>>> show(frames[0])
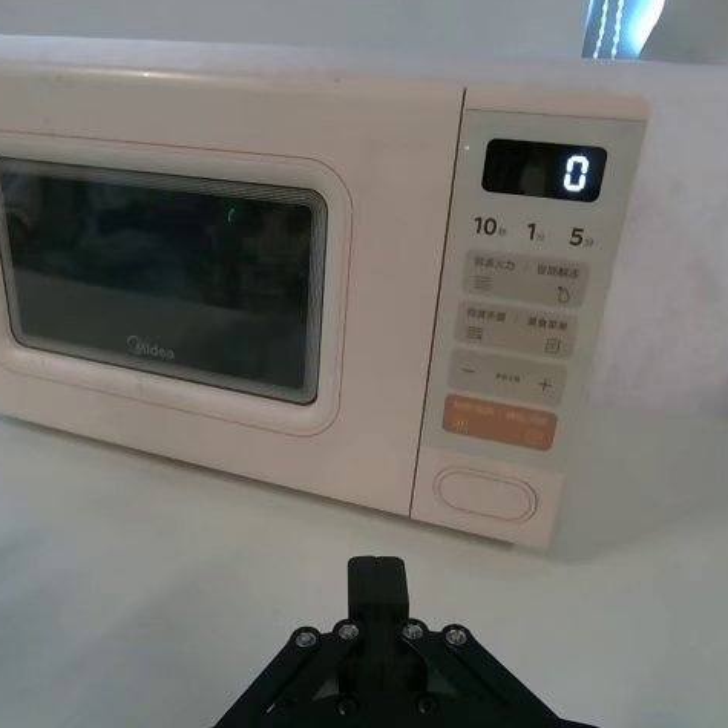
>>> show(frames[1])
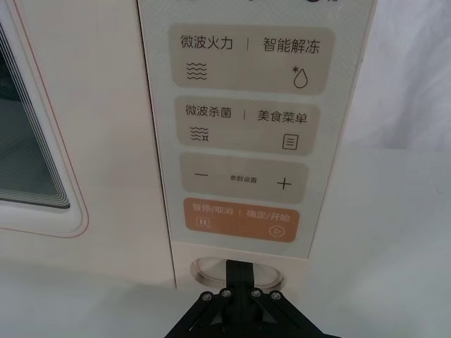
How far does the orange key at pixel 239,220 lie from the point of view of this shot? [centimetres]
About 14.2 cm
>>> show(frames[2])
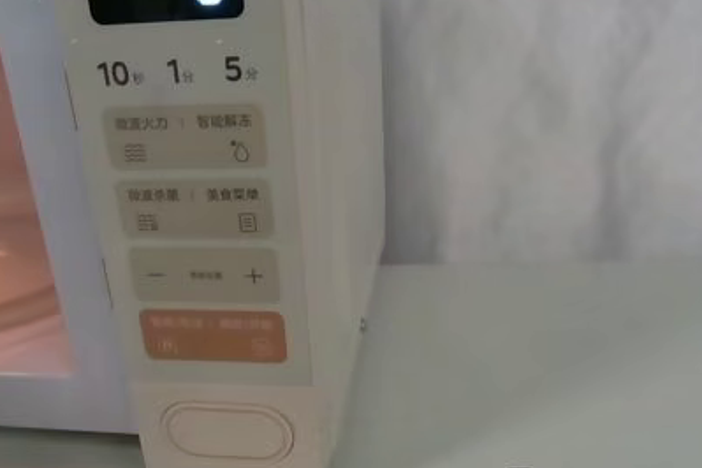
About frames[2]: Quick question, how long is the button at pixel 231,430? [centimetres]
About 5.6 cm
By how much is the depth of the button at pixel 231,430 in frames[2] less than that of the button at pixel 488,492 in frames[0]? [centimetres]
4.8 cm
